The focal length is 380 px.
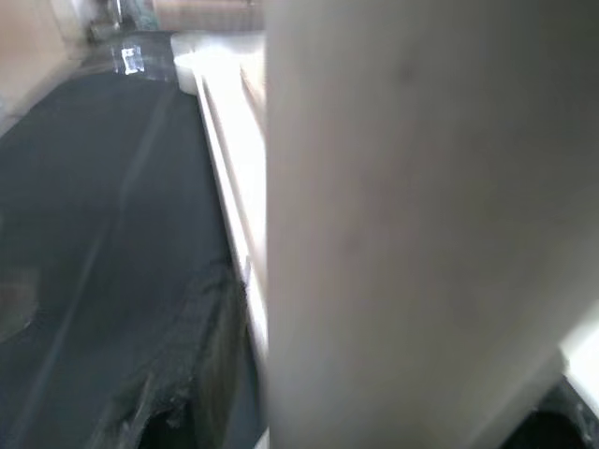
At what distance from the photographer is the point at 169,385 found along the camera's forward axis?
0.061 metres

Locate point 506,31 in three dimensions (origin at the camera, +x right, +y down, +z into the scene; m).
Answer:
(0.022, -0.021, 0.041)

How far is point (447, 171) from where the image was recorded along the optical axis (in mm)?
47

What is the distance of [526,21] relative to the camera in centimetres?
4.0

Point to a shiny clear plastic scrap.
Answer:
(130, 58)

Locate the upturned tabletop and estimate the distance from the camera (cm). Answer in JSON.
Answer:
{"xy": [220, 122], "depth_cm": 30.4}

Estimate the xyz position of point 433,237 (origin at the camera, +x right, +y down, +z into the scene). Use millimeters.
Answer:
(18, 2, 50)

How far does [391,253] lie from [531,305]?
0.81 inches

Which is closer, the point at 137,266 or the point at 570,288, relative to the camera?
the point at 570,288

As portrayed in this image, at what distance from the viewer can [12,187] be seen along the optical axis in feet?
0.820

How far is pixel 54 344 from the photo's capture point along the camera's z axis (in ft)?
0.564

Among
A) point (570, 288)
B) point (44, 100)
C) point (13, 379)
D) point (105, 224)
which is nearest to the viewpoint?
point (570, 288)

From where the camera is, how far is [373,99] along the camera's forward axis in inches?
1.85

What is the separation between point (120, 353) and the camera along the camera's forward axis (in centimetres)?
17.1

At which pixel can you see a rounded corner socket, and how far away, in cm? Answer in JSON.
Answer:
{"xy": [189, 66], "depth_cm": 39.2}

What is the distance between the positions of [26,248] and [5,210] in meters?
0.042

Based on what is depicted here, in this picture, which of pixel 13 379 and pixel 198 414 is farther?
pixel 13 379

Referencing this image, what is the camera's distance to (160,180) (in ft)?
0.870

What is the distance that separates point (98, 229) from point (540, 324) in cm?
23.3
